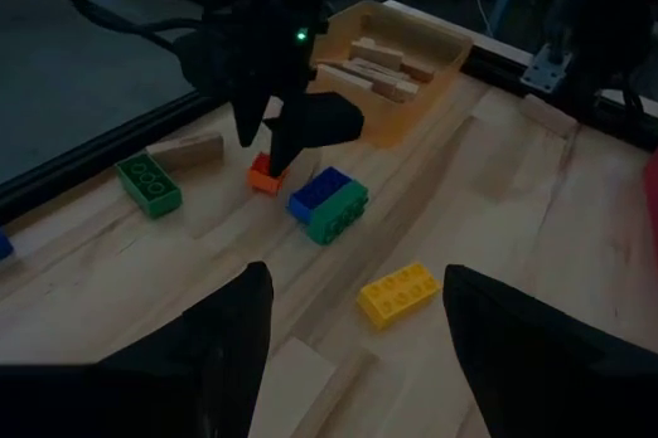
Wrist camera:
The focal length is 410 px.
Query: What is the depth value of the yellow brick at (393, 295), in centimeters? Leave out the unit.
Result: 32.9
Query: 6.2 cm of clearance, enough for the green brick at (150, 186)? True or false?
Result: True.
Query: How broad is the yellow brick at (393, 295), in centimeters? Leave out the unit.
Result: 3.4
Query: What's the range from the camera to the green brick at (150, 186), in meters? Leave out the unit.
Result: 0.367
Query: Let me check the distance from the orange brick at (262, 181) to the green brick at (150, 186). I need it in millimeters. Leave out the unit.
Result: 103
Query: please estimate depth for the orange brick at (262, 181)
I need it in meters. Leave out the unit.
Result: 0.402
